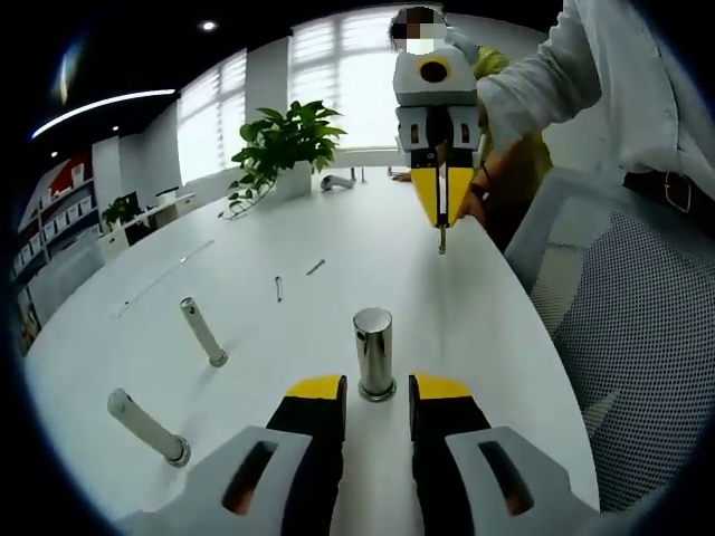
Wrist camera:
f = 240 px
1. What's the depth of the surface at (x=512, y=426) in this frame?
roughly 10.6 centimeters
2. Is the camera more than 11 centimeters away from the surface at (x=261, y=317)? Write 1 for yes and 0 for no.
1
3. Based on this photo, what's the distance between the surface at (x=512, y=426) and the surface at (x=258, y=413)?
roughly 16.6 centimeters
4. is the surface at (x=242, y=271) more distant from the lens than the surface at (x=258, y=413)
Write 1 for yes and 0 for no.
1
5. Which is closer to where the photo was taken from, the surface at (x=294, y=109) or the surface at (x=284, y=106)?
the surface at (x=294, y=109)
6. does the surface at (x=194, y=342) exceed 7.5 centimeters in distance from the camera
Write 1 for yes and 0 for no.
1
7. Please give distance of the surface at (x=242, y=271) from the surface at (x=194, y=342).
roughly 14.3 centimeters
